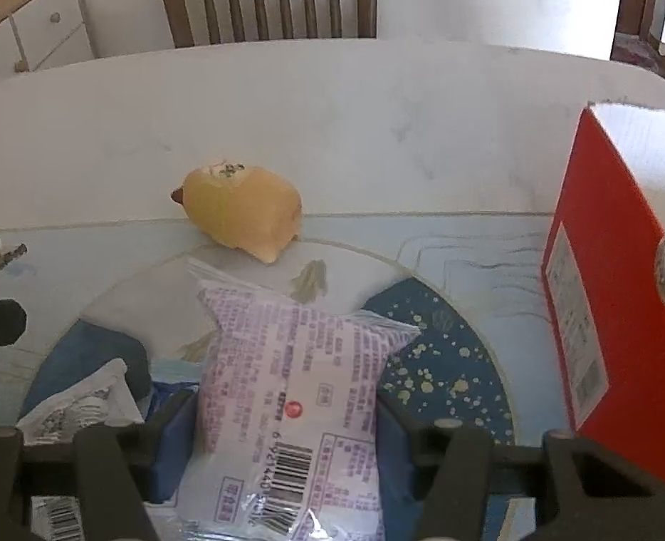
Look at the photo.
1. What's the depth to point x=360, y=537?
121 millimeters
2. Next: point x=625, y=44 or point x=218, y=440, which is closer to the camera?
point x=218, y=440
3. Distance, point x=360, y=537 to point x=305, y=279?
187 millimeters
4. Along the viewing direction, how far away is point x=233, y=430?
129 millimeters
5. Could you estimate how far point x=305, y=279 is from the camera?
296 millimeters
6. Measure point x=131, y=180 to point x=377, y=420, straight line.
306 millimeters
